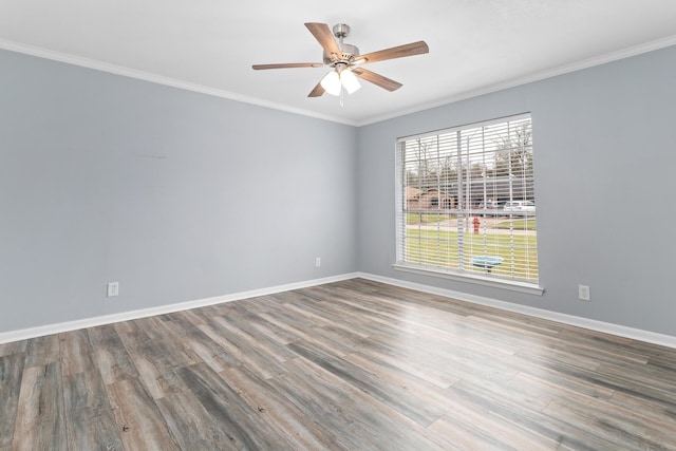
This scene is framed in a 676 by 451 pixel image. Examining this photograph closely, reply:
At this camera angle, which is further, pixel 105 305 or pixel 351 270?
pixel 351 270

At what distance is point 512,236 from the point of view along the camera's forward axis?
3.63 meters

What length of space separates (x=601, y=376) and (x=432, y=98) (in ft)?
10.9

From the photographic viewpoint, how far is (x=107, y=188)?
317 centimetres

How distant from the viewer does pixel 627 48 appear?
2773 mm

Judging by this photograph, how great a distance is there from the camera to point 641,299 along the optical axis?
2.76 metres

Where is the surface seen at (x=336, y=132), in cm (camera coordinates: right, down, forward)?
(-2, -146, 507)

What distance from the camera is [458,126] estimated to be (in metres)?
4.05

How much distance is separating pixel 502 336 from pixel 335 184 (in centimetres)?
314

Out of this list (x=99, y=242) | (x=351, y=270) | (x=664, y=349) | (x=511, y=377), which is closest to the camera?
(x=511, y=377)

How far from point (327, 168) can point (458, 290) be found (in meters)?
2.56

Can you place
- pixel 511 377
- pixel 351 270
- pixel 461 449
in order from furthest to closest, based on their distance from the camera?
pixel 351 270 > pixel 511 377 > pixel 461 449

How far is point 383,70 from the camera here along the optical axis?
3.24m

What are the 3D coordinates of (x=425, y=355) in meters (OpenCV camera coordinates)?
(0.66, 0.99, 2.46)

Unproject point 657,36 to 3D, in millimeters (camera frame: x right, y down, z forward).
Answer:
(2575, -1524, 2600)

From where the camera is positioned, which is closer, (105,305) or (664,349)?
(664,349)

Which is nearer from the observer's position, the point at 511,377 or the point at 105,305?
the point at 511,377

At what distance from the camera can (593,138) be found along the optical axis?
3.00m

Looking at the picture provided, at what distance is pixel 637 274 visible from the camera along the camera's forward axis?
2.78 meters

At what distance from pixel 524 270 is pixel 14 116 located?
5.09 meters

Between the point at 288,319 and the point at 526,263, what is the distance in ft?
8.61

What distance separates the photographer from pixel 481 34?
8.52ft

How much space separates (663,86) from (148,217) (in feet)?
16.0
